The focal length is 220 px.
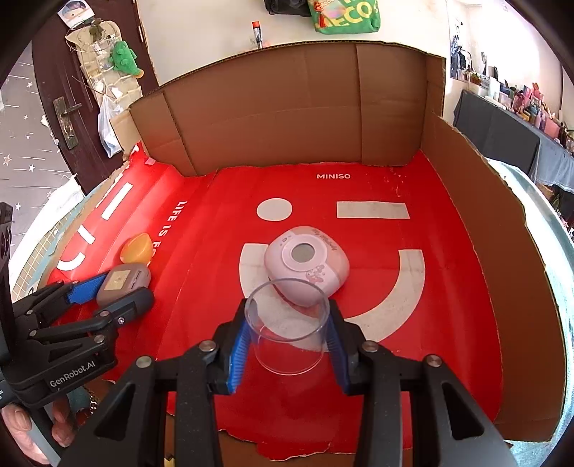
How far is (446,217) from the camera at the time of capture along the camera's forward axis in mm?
141

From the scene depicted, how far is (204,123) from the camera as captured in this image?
0.210 m

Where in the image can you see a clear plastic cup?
(287, 330)

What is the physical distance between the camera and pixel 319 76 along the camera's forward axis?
6.13 inches

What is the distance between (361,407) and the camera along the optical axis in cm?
8.9

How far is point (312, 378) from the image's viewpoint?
0.105 metres

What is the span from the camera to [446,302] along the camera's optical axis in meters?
0.113

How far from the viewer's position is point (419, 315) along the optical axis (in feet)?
0.379

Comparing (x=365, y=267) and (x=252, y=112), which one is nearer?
(x=365, y=267)

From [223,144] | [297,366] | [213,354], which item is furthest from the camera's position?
[223,144]

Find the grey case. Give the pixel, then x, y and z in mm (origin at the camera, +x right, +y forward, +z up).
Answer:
[123, 282], at (-135, 143, -26)

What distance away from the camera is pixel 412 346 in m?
0.105

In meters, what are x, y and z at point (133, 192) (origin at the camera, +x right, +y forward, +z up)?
(-0.195, 0.221, 0.072)

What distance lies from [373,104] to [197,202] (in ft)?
0.694

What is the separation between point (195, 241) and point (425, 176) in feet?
0.742

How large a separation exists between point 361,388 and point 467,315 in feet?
0.301

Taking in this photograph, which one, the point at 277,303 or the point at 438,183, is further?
the point at 438,183

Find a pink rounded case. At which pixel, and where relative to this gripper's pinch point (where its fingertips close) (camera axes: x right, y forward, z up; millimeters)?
[306,264], offset (10, -5, 28)

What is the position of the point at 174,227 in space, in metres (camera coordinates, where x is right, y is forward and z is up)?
(-0.117, 0.205, 0.023)

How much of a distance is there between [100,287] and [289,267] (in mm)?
174
